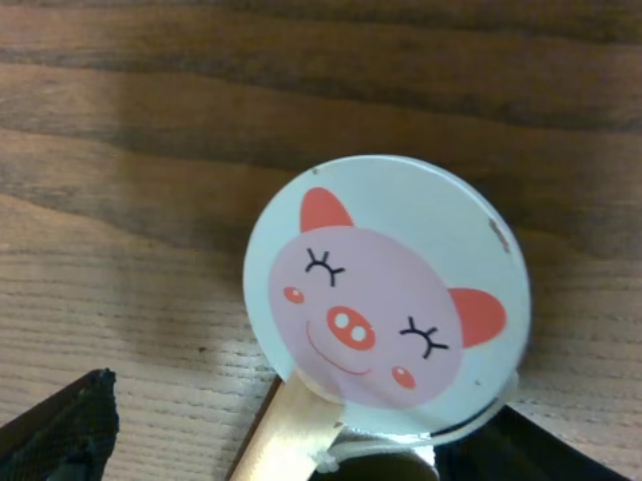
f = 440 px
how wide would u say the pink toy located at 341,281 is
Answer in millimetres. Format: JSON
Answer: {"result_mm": 34}
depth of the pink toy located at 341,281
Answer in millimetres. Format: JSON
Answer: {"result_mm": 72}
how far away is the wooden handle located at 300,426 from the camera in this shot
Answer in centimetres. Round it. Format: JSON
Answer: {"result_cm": 8}
